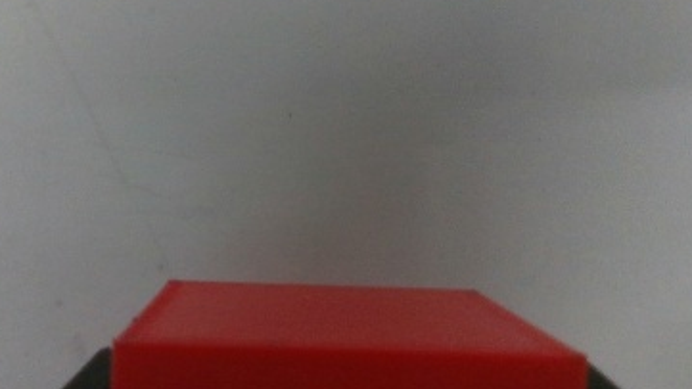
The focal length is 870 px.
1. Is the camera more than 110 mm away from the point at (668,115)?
yes
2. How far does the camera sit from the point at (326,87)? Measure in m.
0.176 m
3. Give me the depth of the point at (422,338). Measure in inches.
4.4 in
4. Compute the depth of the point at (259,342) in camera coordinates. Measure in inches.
4.0 in
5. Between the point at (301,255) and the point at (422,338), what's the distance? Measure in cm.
6.6 cm
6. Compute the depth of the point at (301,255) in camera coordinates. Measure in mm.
175 mm
